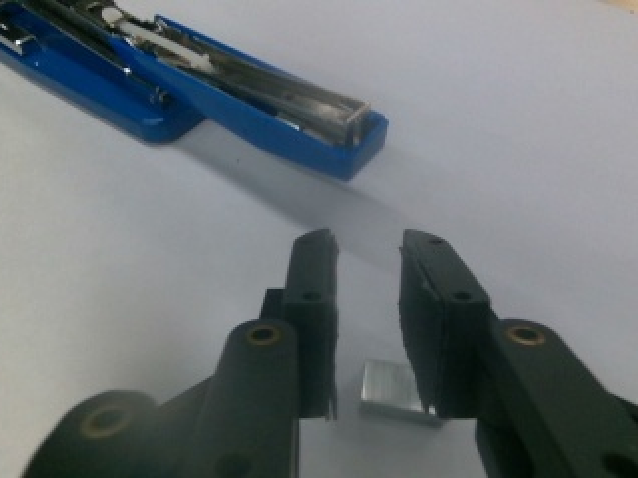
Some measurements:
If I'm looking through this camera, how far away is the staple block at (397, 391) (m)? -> 0.116 m
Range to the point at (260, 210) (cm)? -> 16.0 cm
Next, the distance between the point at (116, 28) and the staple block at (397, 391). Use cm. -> 17.2 cm
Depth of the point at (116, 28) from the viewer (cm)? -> 17.4 cm
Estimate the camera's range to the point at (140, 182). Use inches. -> 6.6 in
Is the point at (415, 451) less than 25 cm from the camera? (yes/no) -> Yes
